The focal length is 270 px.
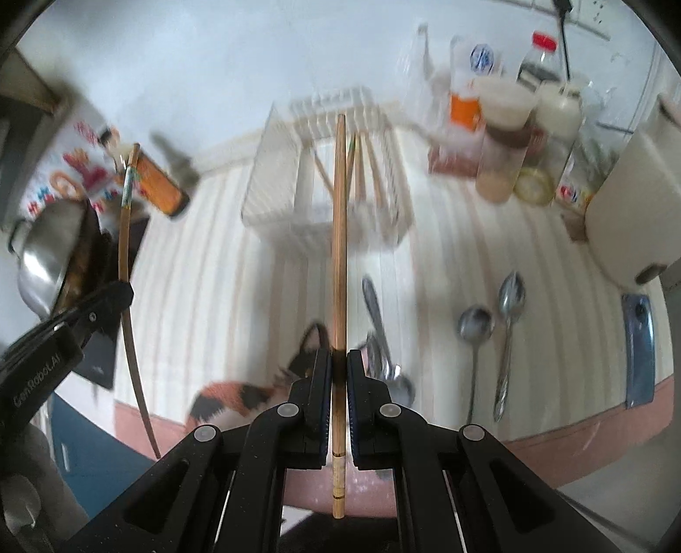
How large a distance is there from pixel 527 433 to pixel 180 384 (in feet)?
1.533

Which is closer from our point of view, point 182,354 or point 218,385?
point 218,385

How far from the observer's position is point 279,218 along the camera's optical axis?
26.8 centimetres

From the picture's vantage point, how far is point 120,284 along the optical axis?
0.124 meters

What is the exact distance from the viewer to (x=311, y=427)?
0.071 metres

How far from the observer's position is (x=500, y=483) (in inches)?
1.88

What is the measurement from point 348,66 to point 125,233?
14.84 inches

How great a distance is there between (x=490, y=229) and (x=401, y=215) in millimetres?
121

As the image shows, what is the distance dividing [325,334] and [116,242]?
63.4 centimetres

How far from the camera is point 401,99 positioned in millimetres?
288

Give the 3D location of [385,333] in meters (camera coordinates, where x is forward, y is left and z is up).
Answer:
(0.295, -0.050, -0.064)

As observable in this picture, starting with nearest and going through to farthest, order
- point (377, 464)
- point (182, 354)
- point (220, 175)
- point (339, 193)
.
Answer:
point (377, 464) < point (339, 193) < point (182, 354) < point (220, 175)

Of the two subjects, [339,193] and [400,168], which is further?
[400,168]

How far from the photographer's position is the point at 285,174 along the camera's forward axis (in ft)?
1.262

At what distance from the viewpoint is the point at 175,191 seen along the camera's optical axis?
43.7cm

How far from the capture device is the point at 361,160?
40.3 cm

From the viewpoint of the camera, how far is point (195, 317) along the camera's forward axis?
36.8cm

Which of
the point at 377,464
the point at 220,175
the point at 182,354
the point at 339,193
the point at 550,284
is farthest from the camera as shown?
the point at 220,175

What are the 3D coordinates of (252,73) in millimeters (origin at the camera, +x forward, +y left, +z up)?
(319, 135, 320)

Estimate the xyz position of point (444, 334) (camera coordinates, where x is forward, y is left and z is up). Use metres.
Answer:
(0.278, -0.115, -0.063)

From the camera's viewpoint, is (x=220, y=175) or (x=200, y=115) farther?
(x=220, y=175)

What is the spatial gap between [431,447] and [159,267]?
0.535 meters

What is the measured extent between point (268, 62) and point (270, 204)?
23.8cm
